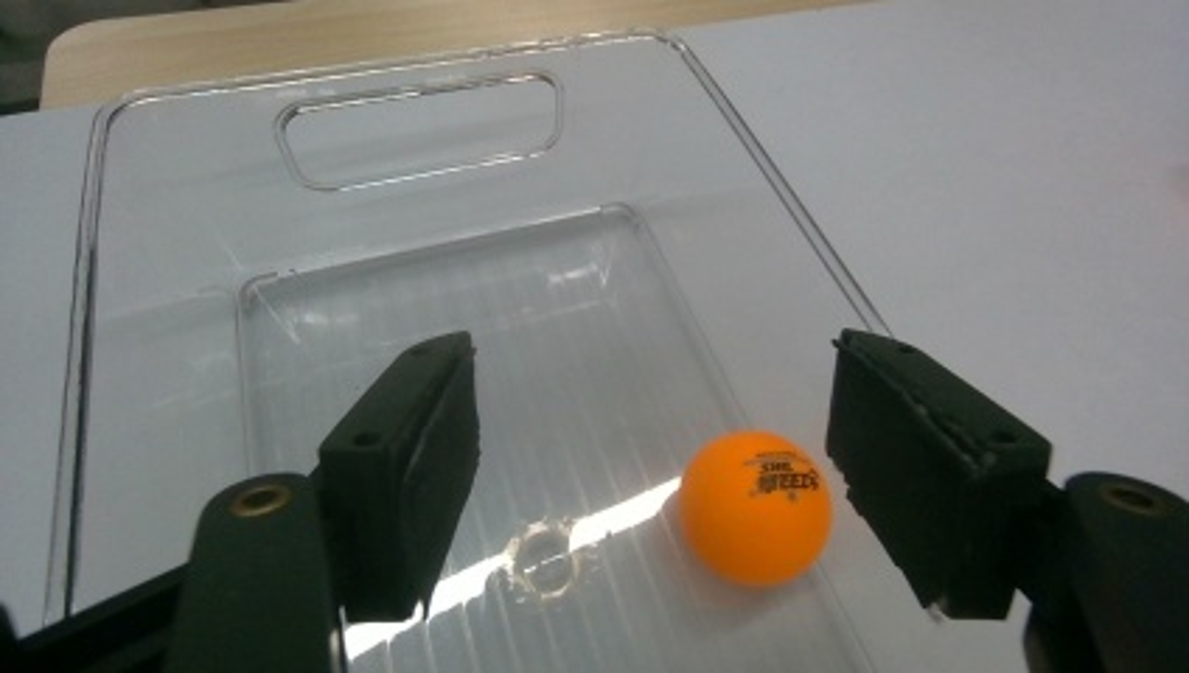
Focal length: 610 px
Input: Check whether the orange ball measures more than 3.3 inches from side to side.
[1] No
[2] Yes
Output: [1] No
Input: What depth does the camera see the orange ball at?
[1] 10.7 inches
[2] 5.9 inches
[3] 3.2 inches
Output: [2] 5.9 inches
